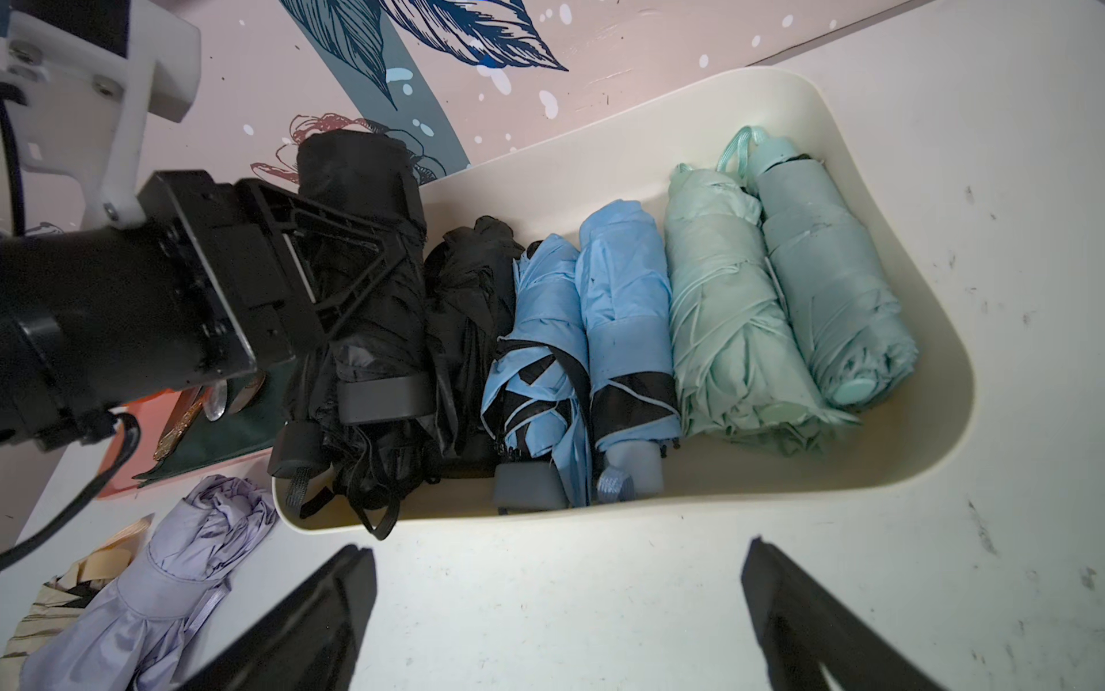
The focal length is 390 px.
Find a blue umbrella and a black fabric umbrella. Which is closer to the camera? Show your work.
Blue umbrella: at (623, 284), depth ≈ 22.4 cm
Black fabric umbrella: at (469, 265), depth ≈ 28.4 cm
Compare the depths: 22.4 < 28.4
Closer to the camera: blue umbrella
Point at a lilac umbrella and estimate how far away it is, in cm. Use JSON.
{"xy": [117, 651], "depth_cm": 26.6}
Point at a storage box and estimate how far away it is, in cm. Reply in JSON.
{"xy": [538, 188], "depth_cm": 32.9}
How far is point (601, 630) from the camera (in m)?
0.215
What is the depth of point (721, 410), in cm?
18.9
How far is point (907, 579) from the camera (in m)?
0.183
